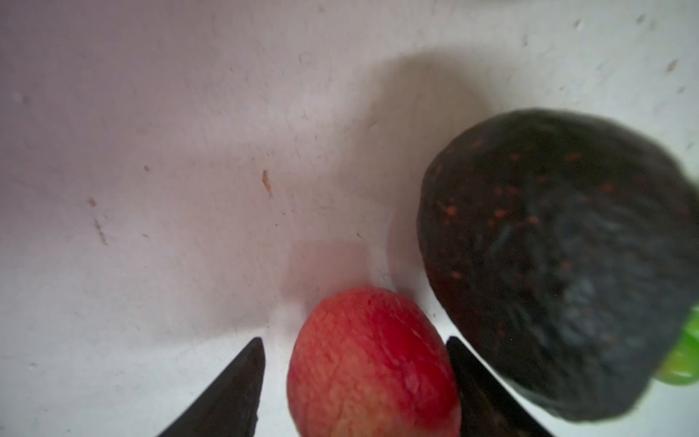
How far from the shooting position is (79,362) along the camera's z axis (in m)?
0.109

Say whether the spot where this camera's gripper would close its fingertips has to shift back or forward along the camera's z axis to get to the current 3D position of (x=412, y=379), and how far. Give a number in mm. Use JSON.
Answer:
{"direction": "back", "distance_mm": 29}

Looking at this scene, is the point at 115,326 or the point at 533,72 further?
the point at 115,326

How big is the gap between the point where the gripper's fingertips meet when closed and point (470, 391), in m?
0.043

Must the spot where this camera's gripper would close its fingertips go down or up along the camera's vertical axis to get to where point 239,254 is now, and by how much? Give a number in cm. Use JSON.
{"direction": "up", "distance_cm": 3.6}

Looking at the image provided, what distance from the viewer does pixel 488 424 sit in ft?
0.217

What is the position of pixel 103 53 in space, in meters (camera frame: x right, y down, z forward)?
(-0.076, -0.046, 0.075)

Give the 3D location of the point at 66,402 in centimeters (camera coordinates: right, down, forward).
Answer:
(-13.4, 8.3, 11.5)

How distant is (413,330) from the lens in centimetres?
7.3

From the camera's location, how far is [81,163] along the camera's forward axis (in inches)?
3.32

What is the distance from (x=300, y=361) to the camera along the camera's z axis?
76mm

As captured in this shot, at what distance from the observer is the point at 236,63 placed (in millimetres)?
77

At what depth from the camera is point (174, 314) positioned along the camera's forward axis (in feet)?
0.342

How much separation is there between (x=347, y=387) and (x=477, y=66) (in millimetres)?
98

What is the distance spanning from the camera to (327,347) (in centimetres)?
7.3

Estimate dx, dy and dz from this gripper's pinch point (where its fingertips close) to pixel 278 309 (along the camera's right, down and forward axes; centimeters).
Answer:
(-3.0, -1.3, 1.2)

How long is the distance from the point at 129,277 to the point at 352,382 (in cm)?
9.6

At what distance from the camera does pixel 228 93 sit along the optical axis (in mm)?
79

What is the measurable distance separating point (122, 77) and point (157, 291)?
0.074 metres

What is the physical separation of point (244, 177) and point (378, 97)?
0.053 metres

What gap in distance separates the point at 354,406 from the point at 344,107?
82 millimetres

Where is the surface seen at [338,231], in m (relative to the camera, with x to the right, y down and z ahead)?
(-0.004, 0.006, 0.096)

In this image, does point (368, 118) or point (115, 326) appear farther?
point (115, 326)

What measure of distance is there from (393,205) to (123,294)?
11.5cm
